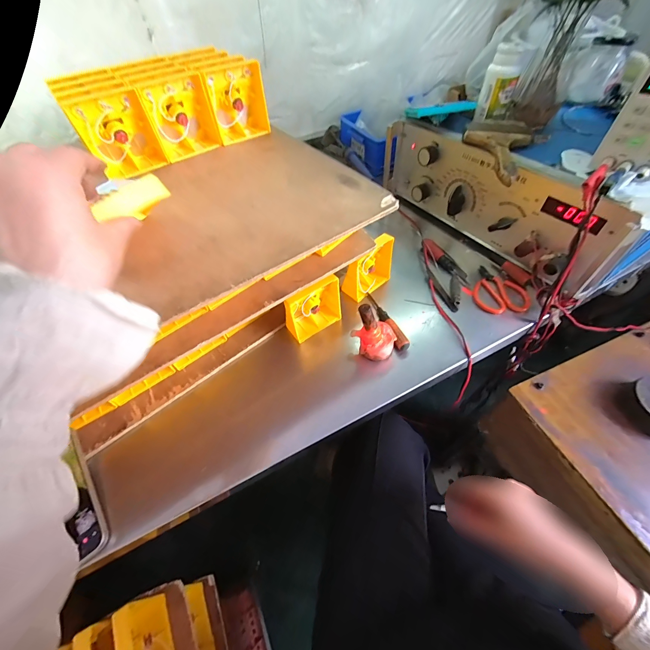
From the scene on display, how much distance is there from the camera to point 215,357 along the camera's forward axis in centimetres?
44.2

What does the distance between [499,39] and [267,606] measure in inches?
54.40

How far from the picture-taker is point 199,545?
33.43 inches

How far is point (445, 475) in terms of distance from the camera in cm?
84.5

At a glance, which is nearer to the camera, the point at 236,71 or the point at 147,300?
the point at 147,300

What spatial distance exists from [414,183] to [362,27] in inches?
16.69

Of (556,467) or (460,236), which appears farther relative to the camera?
(460,236)

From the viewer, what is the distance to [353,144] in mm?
788

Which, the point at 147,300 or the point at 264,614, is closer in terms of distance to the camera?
the point at 147,300

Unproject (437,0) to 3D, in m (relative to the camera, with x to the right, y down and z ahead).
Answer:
(0.278, -0.801, 0.720)

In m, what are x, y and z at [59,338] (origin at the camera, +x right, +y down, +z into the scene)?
(-0.142, 0.007, 0.156)

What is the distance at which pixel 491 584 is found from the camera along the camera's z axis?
0.397m

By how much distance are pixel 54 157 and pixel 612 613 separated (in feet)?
1.983

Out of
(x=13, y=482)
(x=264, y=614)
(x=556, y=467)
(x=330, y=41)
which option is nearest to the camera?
(x=13, y=482)

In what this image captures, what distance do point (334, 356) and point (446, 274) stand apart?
0.829 ft

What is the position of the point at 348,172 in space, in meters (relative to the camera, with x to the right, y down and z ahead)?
(0.029, -0.190, 0.365)

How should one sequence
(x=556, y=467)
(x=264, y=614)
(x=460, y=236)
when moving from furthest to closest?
(x=264, y=614) → (x=460, y=236) → (x=556, y=467)

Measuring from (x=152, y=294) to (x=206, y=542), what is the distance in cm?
92.0

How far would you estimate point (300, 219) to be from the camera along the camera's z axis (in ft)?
1.062

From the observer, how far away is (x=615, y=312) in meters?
1.392

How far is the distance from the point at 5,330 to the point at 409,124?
2.183ft

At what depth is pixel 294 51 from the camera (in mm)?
671

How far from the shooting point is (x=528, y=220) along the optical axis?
46.8cm
